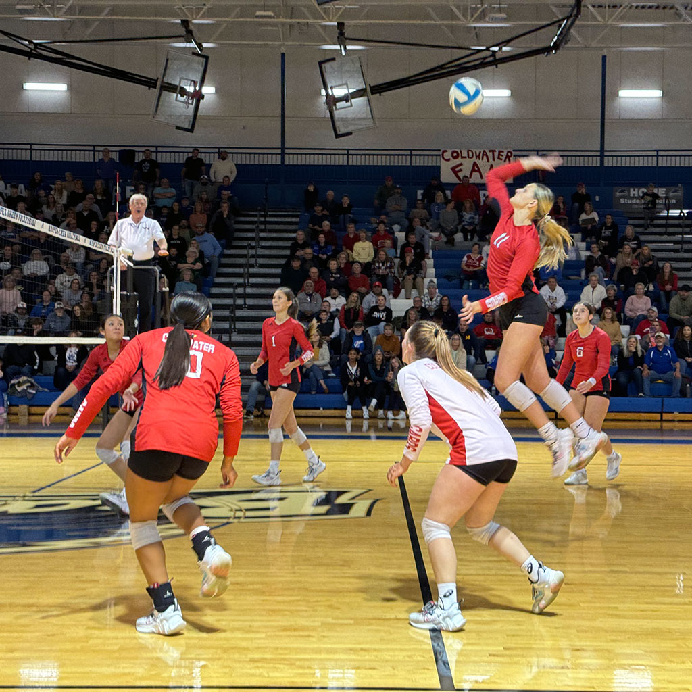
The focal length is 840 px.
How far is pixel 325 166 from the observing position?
23688 mm

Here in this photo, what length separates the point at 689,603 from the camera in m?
4.70

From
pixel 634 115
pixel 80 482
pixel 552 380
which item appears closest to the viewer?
pixel 552 380

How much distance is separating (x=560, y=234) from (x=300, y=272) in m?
12.1

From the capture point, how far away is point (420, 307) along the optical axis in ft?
53.8

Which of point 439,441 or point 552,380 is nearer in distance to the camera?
point 552,380

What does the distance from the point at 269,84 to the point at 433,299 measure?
10631 mm

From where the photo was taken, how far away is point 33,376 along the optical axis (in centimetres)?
1483

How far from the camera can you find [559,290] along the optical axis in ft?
54.6

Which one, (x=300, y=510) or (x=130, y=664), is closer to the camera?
(x=130, y=664)

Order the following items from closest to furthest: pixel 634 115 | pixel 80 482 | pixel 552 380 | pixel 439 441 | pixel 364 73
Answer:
1. pixel 552 380
2. pixel 80 482
3. pixel 439 441
4. pixel 364 73
5. pixel 634 115

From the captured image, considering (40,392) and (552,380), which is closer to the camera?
(552,380)

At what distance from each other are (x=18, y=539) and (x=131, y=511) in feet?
7.74

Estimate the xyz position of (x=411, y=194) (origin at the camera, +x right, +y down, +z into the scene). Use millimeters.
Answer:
(1768, -4095, 22641)

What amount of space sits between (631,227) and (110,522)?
15658 mm

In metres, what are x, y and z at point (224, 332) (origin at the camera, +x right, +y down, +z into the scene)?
(-2.55, -0.28, 17.58)

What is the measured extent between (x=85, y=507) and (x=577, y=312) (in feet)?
16.4

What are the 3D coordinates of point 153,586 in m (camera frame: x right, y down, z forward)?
(-0.96, 1.19, 4.15)

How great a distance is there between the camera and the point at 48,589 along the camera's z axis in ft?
16.0

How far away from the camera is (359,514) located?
23.0ft

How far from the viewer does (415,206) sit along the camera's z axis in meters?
21.2

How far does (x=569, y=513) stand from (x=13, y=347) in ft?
35.9

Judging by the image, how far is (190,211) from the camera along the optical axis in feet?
68.8
